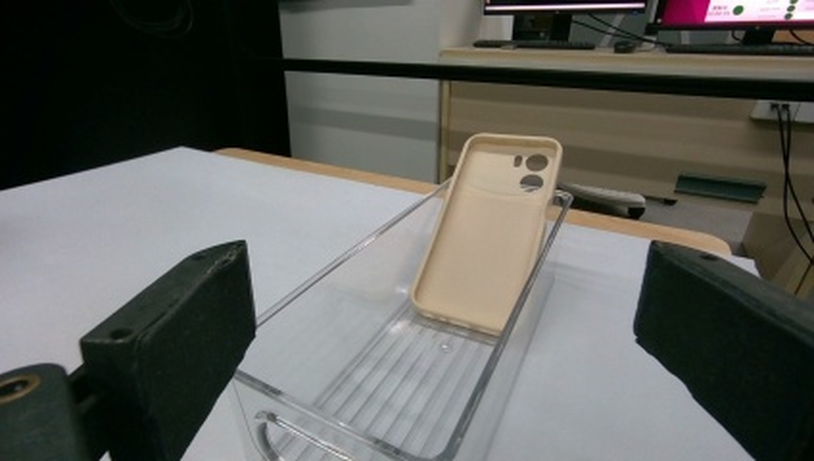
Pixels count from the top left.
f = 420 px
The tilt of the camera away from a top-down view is 64°.
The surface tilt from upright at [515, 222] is 59°.
